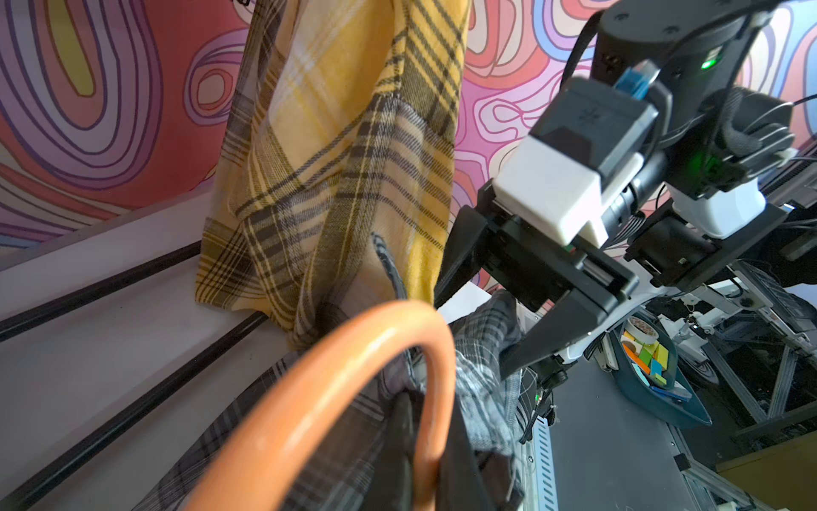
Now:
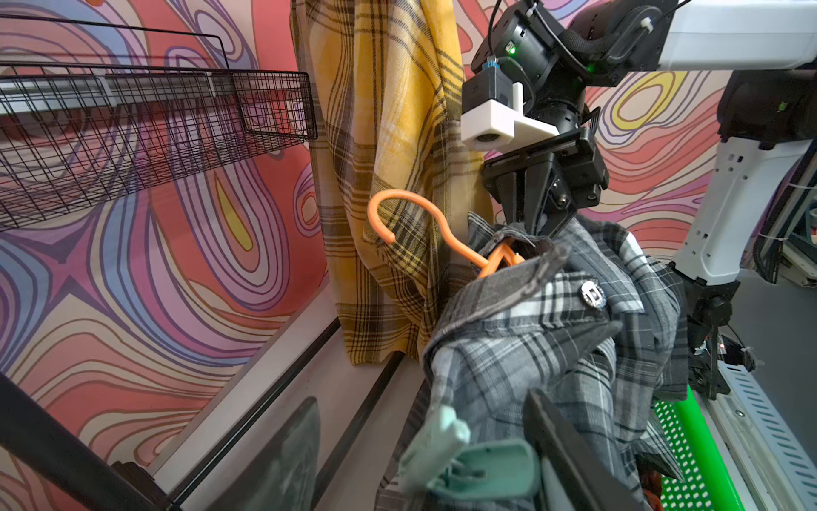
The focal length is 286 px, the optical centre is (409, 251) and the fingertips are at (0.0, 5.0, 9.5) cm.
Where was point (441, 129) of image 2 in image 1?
[381, 104]
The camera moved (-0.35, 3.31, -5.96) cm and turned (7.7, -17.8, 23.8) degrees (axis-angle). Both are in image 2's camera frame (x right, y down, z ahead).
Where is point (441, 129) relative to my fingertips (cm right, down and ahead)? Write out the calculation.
Same point in image 1: (381, 104)
Lens distortion: small, but non-square pixels can throw off triangulation
Depth by eye ≈ 25.2 cm
Right of the camera ≈ 2.7 cm
Down from the camera ≈ -10.1 cm
Offset = (right, down, depth) - fingertips = (2.7, -10.1, 25.2) - (0.0, 5.0, 9.5) = (2.7, -15.1, 15.7) cm
If I closed now, would that point be between the fingertips? no
